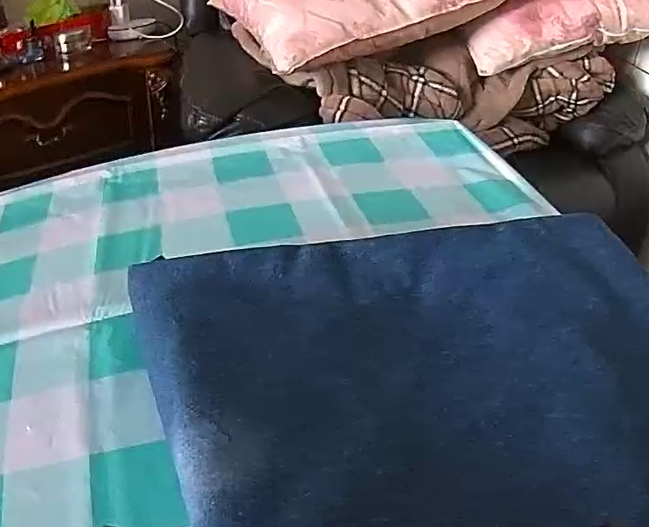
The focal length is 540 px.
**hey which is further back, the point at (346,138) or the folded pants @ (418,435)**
the point at (346,138)

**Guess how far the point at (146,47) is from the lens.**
1109 millimeters

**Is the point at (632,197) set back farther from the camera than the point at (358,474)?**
yes

